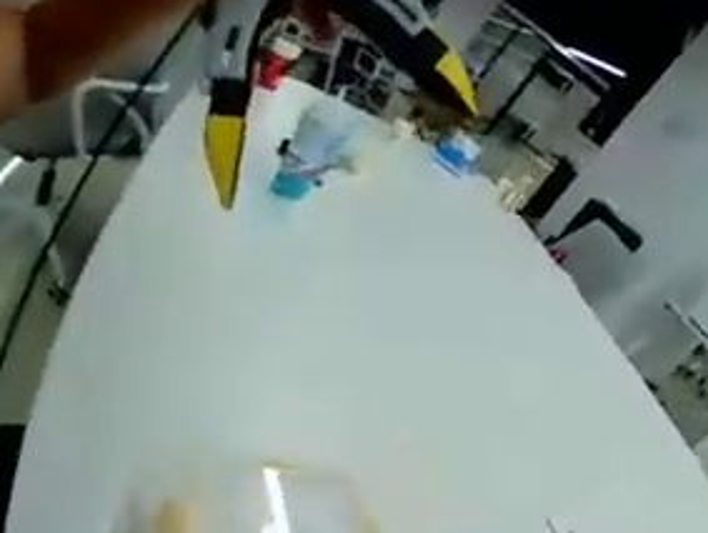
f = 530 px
(1) Is it more than 1900 millimeters from the camera to point <701, 31>?
(a) No
(b) Yes
Solution: b
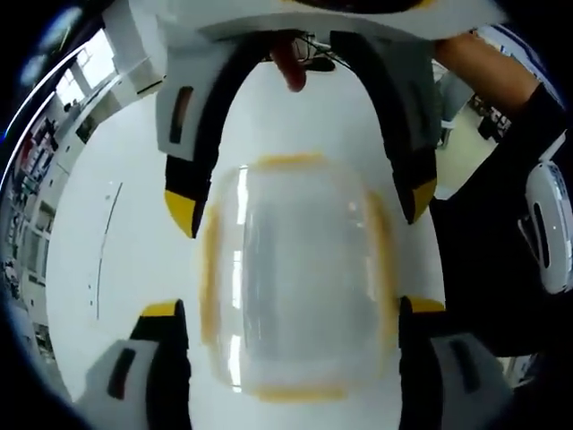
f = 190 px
(2) Is it more than 700 millimeters from the camera to point <305, 126>?
(a) No
(b) Yes
Solution: a
